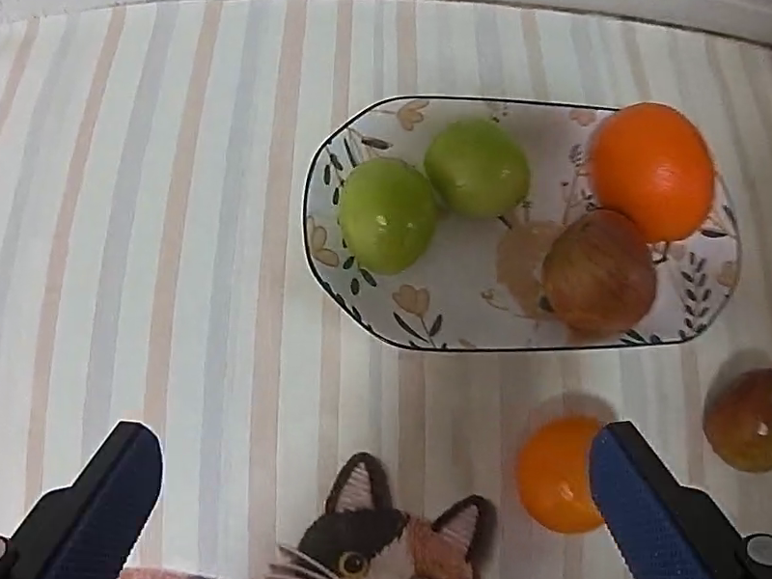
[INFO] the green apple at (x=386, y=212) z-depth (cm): 30.4
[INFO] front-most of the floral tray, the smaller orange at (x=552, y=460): smaller orange
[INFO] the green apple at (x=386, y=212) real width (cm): 5.2
